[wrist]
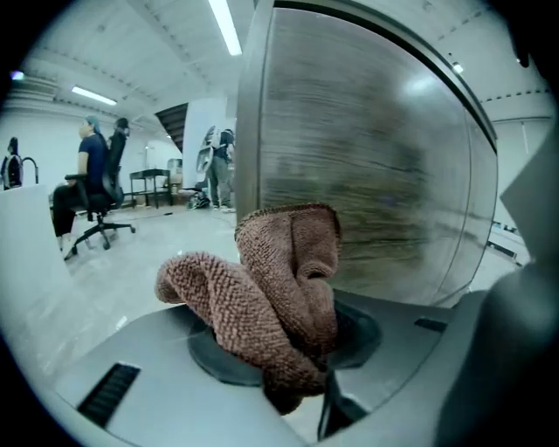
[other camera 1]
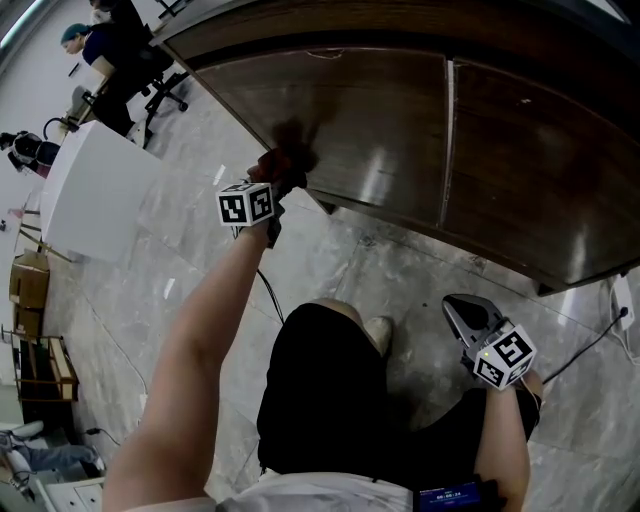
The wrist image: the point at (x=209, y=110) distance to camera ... 7 feet
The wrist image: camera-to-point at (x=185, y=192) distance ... 10 feet
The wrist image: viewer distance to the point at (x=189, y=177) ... 9 feet
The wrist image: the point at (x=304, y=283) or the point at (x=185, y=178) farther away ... The point at (x=185, y=178)
